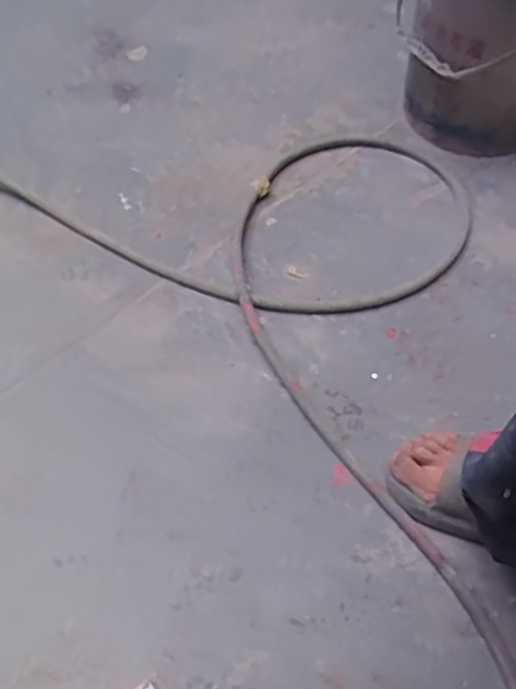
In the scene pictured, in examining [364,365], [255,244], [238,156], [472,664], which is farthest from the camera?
[238,156]

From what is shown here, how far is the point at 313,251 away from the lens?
1.023 meters

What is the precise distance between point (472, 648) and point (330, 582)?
16.3 centimetres

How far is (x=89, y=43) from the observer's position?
1387 mm

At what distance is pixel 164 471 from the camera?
802 mm

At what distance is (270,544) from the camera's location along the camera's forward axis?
29.43 inches

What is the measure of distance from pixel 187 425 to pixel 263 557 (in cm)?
19.6

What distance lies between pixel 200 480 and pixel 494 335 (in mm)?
468

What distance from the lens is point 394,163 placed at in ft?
3.824

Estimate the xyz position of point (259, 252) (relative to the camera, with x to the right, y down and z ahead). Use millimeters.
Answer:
(3, -138, 1012)

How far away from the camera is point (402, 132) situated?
1186 mm

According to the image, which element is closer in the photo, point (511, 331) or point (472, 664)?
point (472, 664)

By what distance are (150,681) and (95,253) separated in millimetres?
606

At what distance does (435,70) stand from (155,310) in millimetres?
595

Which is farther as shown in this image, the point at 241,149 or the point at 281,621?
the point at 241,149

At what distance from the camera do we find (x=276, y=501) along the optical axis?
77.9cm

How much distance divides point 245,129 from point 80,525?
2.438 ft

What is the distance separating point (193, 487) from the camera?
79.1cm

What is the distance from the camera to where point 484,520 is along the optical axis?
0.605m

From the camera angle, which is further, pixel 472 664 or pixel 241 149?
pixel 241 149

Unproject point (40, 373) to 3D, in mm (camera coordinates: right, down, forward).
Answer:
(-288, 39, 886)

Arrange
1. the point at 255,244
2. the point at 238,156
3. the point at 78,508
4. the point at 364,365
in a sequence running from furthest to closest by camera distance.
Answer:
the point at 238,156
the point at 255,244
the point at 364,365
the point at 78,508

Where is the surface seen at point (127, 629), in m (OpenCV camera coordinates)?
(-0.140, 0.305, 0.697)
